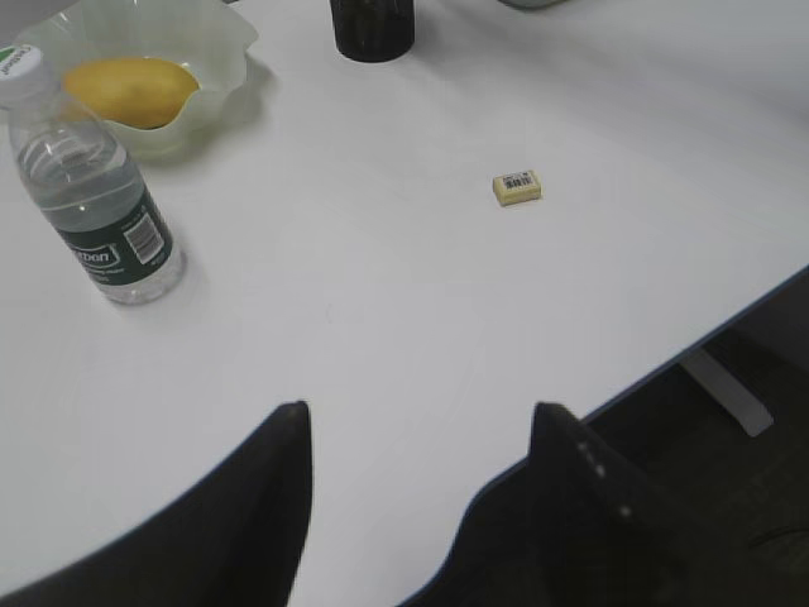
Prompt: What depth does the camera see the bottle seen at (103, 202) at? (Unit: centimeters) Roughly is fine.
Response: ~36 centimeters.

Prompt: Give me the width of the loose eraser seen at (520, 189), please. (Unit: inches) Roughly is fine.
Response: ~1 inch.

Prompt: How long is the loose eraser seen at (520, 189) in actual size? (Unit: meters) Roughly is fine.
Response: ~0.03 meters.

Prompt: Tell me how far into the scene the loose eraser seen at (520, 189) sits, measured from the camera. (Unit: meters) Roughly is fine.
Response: ~0.47 meters.

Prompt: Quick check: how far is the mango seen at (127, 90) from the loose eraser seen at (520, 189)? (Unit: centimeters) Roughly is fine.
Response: ~32 centimeters.

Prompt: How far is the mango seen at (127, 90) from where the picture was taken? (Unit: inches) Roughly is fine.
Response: ~20 inches.

